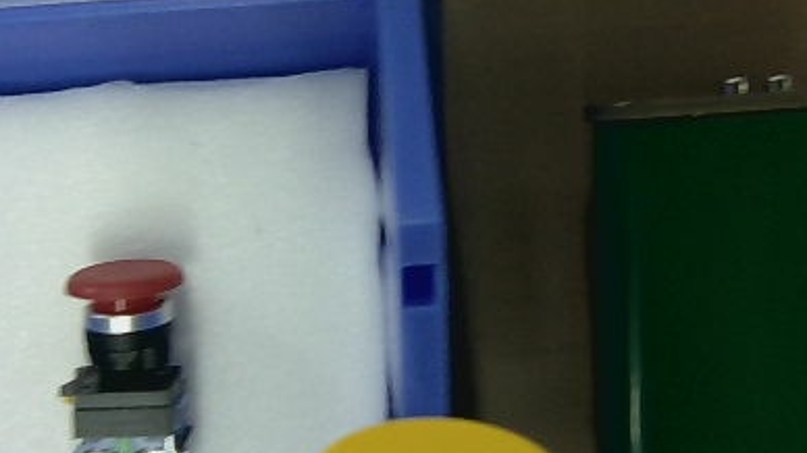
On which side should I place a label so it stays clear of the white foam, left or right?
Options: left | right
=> right
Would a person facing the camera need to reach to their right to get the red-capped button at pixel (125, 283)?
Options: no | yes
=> yes
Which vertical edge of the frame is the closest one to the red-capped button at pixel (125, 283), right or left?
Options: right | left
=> left
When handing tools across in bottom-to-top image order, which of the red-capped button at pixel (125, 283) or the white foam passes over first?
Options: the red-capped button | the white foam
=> the red-capped button
